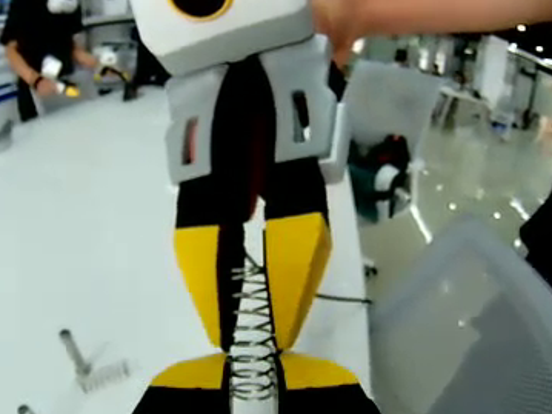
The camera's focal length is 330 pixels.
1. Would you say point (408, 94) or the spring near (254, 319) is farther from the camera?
Point (408, 94), I'd say.
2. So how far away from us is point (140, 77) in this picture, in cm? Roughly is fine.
Somewhere near 199 centimeters.
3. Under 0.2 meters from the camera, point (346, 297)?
No.
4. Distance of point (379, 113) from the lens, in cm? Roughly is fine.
Estimated at 122 centimeters.
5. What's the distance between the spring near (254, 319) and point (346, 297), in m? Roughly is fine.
I get 0.29 meters.
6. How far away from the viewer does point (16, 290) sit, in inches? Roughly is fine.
About 12 inches.
